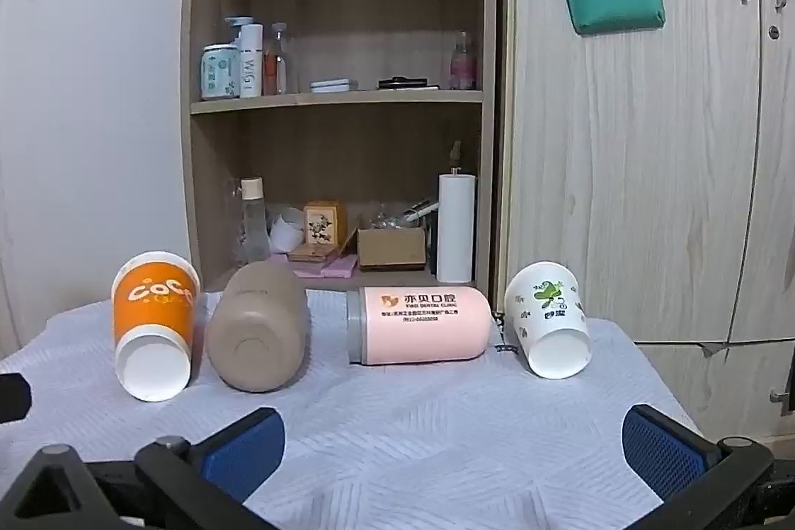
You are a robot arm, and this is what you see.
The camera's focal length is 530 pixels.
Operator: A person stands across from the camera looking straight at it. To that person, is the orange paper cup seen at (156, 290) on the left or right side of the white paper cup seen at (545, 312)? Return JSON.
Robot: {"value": "right"}
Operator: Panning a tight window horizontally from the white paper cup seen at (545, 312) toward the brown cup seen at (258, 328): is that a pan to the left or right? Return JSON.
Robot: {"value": "left"}
